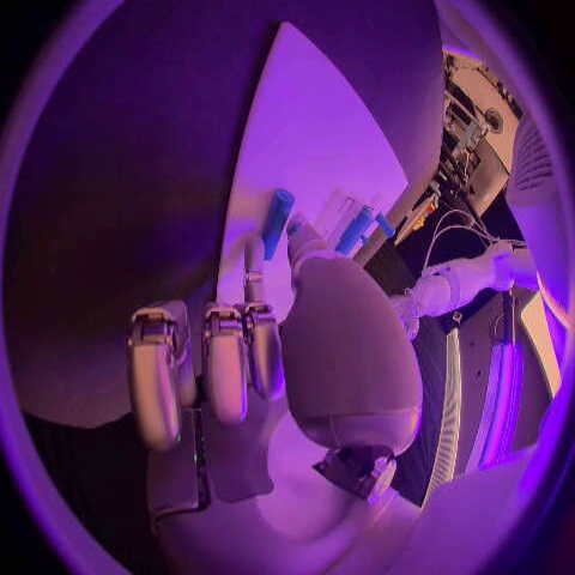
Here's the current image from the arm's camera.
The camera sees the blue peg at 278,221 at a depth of 11 cm.
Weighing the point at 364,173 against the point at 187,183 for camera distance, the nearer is the point at 187,183.
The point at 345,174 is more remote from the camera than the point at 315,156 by 3 cm.
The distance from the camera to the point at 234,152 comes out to 7 cm.
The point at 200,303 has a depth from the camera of 15 cm.
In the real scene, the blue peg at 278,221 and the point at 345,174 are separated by 9 cm, point to point.
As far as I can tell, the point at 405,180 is 25 cm from the camera.
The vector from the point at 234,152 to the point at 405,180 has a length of 35 cm.
